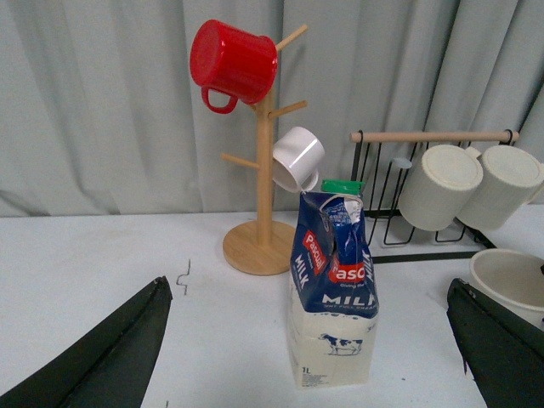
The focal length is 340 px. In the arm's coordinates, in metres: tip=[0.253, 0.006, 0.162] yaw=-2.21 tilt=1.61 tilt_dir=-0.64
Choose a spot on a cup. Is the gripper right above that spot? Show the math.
Cup: at (233, 63)
Spot straight below the gripper: below the image
Offset right in the image: about -0.047 m
Offset up in the image: about 0.281 m
Image right, in the arm's axes = (cos(yaw), sin(yaw)) = (cos(-2.21), sin(-2.21)) = (-0.597, -0.803)
Image up, in the arm's axes = (-sin(yaw), cos(yaw)) = (0.803, -0.597)
Move = offset right * image right + offset up * image up = -0.047 * (-0.597, -0.803) + 0.281 * (0.803, -0.597) = (0.254, -0.130) m
New position = tip + move = (0.253, 0.006) + (0.254, -0.130) = (0.507, -0.124) m
Distance to move = sqrt(0.254^2 + (-0.130)^2) = 0.285 m
Lined up (within 0.02 m)? 0.285 >= 0.02, so no
